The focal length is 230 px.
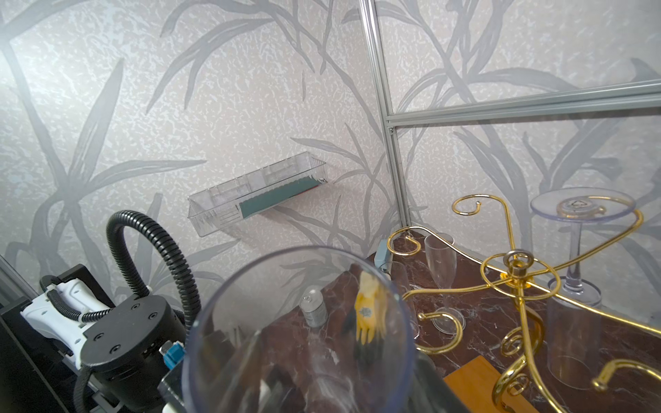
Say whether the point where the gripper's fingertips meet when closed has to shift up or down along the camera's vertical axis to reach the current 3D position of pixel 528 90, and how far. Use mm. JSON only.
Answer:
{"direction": "up", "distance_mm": 263}

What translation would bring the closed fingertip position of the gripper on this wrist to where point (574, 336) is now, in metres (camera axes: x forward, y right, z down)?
(0.181, 0.299, 0.092)

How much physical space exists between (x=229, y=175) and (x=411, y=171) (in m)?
0.591

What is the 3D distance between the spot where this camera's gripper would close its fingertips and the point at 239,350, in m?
0.056

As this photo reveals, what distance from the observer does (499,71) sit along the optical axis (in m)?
0.479

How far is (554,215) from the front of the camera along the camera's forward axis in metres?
0.237

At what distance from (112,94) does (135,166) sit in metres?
0.146

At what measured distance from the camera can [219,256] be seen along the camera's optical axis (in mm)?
675

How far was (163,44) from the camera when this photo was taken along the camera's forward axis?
1.685 feet

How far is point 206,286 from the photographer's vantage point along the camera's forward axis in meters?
0.678

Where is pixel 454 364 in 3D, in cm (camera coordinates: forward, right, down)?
(45.9, 26.2, 28.9)

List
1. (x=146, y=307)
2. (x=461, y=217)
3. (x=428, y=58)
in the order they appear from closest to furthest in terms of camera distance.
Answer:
1. (x=146, y=307)
2. (x=428, y=58)
3. (x=461, y=217)

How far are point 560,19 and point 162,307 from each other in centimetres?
66.4

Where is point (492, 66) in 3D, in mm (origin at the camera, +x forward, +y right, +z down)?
(486, 356, -277)

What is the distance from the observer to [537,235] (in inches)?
21.43

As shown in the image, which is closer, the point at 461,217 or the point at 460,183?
the point at 460,183

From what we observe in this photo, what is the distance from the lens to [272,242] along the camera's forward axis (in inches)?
28.84

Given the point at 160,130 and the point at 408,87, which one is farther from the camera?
the point at 408,87

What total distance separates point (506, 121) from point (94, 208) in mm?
943

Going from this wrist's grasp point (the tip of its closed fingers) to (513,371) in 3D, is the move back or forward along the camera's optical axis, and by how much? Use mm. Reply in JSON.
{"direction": "forward", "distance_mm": 174}

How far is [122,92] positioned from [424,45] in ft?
2.351

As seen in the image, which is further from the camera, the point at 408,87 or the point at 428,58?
the point at 408,87

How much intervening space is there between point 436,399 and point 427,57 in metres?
0.711

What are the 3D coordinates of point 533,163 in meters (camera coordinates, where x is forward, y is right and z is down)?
(0.494, 0.450, -0.087)

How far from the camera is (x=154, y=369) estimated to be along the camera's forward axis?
6.79 inches

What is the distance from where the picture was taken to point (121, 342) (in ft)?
0.555

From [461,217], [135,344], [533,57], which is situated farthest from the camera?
[461,217]
